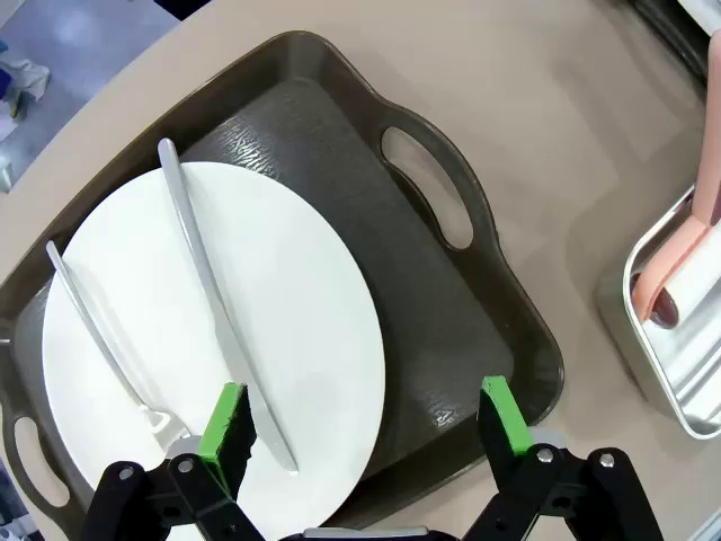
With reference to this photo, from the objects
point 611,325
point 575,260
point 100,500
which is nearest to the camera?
point 100,500

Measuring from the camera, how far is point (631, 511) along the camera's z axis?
0.07m

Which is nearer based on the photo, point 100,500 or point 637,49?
point 100,500

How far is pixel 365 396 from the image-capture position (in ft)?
0.71

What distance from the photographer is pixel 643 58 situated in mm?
237

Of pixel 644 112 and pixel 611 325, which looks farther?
pixel 644 112

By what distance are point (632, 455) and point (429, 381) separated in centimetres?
15.2

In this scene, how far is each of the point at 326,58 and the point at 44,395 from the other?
0.35 metres

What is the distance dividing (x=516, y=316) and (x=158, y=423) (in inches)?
9.15

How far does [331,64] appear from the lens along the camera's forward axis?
242 mm

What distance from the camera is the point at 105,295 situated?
9.70 inches

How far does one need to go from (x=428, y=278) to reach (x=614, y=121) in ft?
0.59

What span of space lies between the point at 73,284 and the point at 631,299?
357mm

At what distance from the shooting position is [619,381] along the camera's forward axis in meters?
0.22

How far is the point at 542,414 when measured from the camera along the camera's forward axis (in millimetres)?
194

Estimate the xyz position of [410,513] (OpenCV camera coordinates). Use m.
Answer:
(0.032, 0.147, 0.224)

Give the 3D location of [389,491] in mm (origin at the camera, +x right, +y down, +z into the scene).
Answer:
(17, 122, 210)

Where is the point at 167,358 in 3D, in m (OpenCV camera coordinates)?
(-0.123, 0.052, 0.240)

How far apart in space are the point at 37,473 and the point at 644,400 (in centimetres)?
49.6

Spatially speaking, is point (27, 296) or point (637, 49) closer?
point (637, 49)

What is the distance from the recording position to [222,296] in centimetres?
23.9

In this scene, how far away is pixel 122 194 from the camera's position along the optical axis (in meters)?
0.24

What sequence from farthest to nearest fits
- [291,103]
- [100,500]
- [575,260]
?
[291,103], [575,260], [100,500]
